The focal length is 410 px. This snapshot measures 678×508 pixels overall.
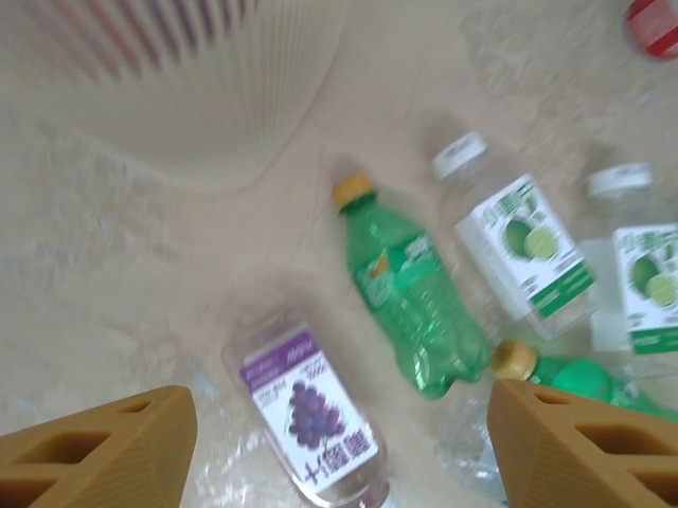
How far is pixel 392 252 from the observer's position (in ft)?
0.880

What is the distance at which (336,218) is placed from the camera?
0.323 meters

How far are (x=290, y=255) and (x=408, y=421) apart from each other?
6.08 inches

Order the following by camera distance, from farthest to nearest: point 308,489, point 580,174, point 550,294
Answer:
1. point 580,174
2. point 550,294
3. point 308,489

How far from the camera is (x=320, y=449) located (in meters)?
0.263

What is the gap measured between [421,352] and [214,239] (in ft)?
0.561

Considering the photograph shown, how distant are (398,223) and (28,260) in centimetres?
26.9

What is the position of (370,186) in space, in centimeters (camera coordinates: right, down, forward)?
(2.5, -4.6, 29.6)

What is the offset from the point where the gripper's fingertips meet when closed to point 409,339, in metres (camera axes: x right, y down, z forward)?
(0.048, 0.024, 0.178)

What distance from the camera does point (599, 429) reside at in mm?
70

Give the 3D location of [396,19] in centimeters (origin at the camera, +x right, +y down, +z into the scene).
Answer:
(5.3, -19.7, 34.7)

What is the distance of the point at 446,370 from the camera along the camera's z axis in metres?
0.264

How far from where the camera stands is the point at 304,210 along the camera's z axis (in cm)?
32.2

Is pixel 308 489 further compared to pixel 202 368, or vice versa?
pixel 202 368

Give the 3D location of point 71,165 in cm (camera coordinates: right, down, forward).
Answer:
(-19.8, -6.5, 30.8)

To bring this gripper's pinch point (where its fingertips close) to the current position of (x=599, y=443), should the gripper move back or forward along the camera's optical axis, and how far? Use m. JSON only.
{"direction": "back", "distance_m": 0.023}

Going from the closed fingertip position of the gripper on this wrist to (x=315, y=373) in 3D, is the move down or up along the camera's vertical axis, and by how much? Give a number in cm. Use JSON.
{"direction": "down", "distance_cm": 4.5}

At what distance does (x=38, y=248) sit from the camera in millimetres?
300

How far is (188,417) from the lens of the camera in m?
0.091

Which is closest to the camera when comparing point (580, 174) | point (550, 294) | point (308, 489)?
point (308, 489)

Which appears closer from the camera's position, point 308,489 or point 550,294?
point 308,489

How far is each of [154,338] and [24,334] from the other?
90 millimetres

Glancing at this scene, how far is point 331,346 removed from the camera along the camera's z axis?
312 millimetres

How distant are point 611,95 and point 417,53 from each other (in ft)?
0.580

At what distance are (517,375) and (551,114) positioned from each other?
22.3 cm

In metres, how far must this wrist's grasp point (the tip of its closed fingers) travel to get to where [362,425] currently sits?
0.192
